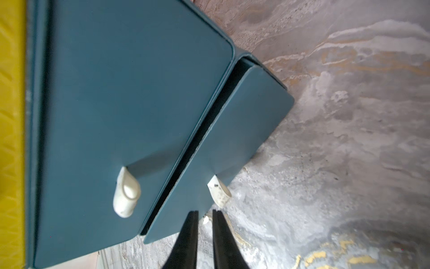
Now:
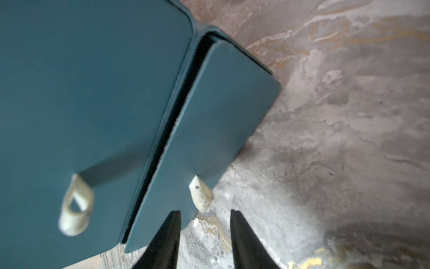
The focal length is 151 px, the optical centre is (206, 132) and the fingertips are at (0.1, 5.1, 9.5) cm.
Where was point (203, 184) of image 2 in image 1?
[221, 183]
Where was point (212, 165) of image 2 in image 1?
[229, 167]
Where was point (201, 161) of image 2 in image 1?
[221, 162]
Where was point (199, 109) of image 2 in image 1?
[228, 118]
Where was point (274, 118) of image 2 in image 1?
[287, 128]
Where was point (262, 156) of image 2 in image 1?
[273, 160]
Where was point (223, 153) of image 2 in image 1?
[240, 157]
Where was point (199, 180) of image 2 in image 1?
[218, 179]
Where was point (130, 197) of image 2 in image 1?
[156, 191]
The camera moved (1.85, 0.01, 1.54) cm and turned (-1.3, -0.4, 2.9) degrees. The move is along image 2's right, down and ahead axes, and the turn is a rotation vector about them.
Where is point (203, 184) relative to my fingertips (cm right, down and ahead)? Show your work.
Match in image 1: (221, 183)
Lens distortion: small
Without the rotation = (221, 183) rotated by (1.3, 0.4, -2.9) degrees = (224, 178)
Disparity in x = 224 − 203 = 21 px
Pixels from centre = 224 − 206 = 18 px
Depth = (focal length × move right − pixels from centre × move ahead) ÷ disparity = (151 × 1.85 − 18 × 1.54) ÷ 21 = (279.35 − 27.72) ÷ 21 = 251.63 ÷ 21 = 12.0 cm
Right of the camera ≈ -0.2 cm
Down from the camera ≈ 3.9 cm
From the fingertips = (right, down, depth) − fingertips = (-0.2, 3.9, 12.0) − (0.1, 5.1, 9.5) = (-0.3, -1.2, 2.5) cm
Between the fingers? no
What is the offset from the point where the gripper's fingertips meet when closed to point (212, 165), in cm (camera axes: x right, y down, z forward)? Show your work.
Match in image 1: (229, 167)
Lens distortion: small
Without the rotation = (229, 167) rotated by (1.3, 0.4, -2.9) degrees = (232, 162)
Disparity in x = 232 − 212 = 20 px
Pixels from centre = 232 − 206 = 26 px
Depth = (focal length × move right − pixels from centre × move ahead) ÷ disparity = (151 × 1.85 − 26 × 1.54) ÷ 20 = (279.35 − 40.04) ÷ 20 = 239.31 ÷ 20 = 12.0 cm
Right of the camera = (x − centre x) × depth ÷ focal length = (212 − 206) × 12.0 ÷ 151 = 0.5 cm
Down from the camera = (y − centre y) × depth ÷ focal length = (165 − 132) × 12.0 ÷ 151 = 2.6 cm
From the fingertips = (right, down, depth) − fingertips = (0.5, 2.6, 12.0) − (0.1, 5.1, 9.5) = (0.4, -2.5, 2.5) cm
Between the fingers? no
